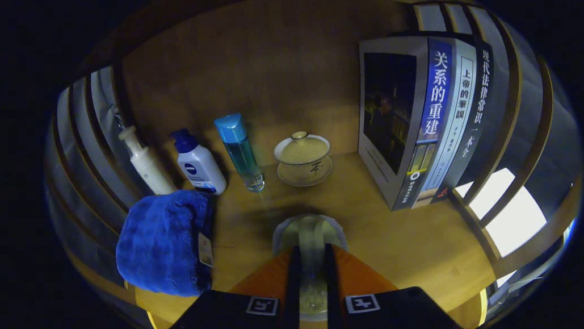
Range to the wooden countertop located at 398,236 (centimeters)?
Roughly 18.8 centimeters from the viewpoint.
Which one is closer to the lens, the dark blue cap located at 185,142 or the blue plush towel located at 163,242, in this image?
The blue plush towel, it seems.
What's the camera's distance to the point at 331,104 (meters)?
It's roughly 0.288 meters from the lens.
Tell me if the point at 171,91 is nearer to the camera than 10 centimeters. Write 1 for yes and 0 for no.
0
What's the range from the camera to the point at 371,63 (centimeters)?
19.8 centimeters.
